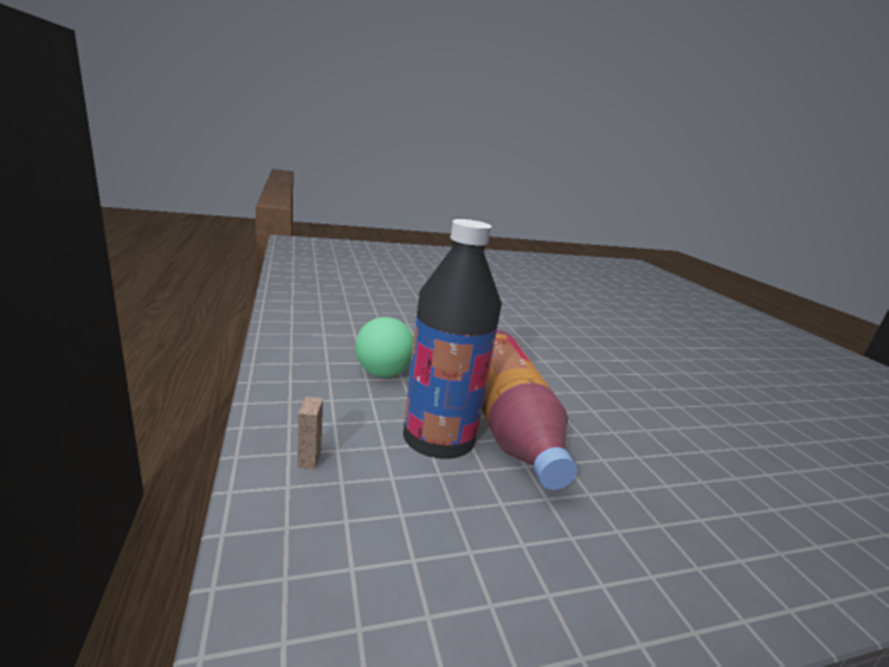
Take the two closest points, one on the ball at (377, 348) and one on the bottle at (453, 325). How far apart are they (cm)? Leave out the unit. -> 5.9
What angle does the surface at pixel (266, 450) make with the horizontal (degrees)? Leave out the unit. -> 0
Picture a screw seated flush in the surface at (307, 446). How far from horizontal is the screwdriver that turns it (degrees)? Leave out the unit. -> 0
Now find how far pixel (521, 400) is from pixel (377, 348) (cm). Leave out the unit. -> 17.1
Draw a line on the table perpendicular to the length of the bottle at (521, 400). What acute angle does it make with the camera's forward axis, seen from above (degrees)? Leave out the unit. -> 80
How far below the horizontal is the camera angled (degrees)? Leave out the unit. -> 23
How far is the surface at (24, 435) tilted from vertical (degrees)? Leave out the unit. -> 0
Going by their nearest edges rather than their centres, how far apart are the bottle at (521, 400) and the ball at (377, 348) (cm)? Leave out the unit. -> 5.4
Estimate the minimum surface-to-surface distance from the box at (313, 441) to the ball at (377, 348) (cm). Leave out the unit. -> 12.0
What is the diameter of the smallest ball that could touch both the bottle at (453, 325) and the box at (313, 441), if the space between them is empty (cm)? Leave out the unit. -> 7.4
